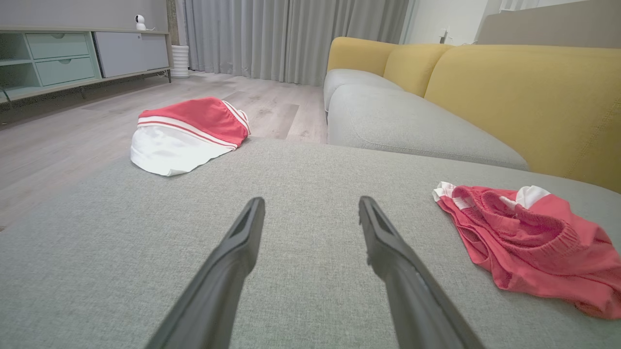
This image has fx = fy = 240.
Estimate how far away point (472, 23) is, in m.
1.624
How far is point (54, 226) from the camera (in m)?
0.230
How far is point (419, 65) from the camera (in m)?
1.680
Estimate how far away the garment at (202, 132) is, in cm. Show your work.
True size ≈ 19.7 cm
Opposite edges: (130, 149), (248, 122)
Size in pixels = √((248 - 130)² + (149 - 122)²) = 121 px
Depth = focal length × true size / size in pixels = 240 × 19.7 / 121 = 39.1 cm
